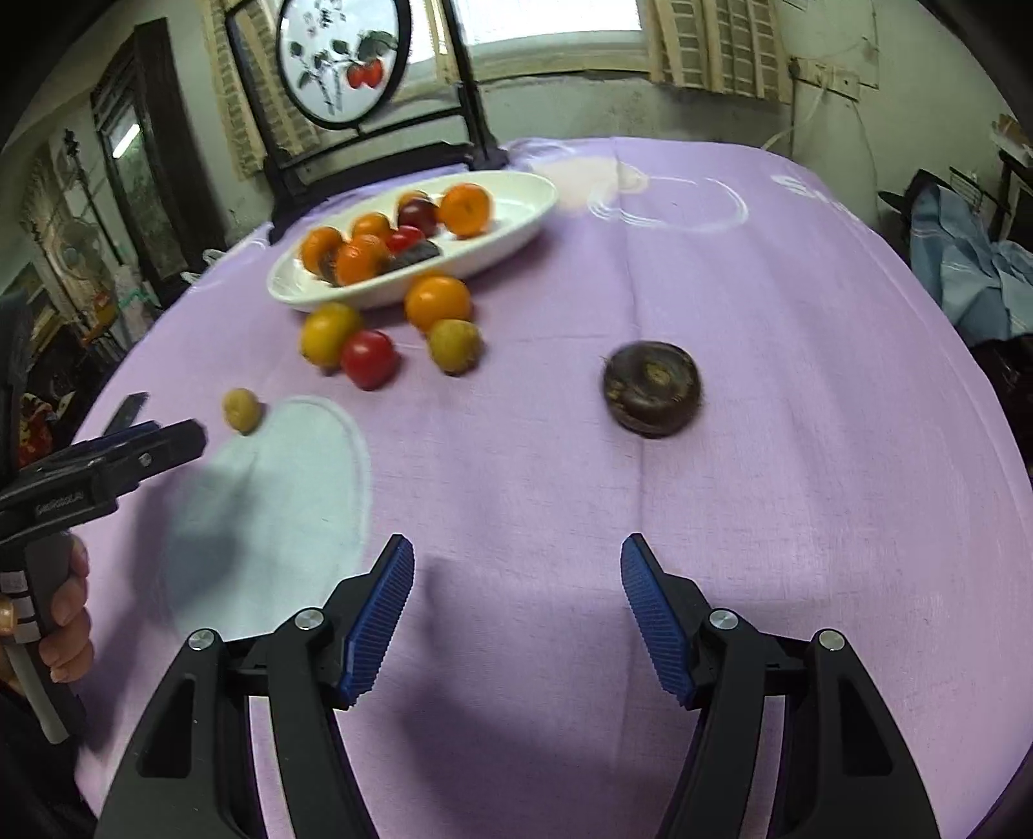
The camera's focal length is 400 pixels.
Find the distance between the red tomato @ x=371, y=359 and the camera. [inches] 7.7 inches.
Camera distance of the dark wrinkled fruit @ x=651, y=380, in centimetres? 15.6 centimetres.
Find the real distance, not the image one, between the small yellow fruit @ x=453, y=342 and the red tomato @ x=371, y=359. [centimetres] 4.6 centimetres.
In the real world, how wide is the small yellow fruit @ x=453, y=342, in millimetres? 27 millimetres.
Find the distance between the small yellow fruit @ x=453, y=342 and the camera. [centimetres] 19.1 centimetres.
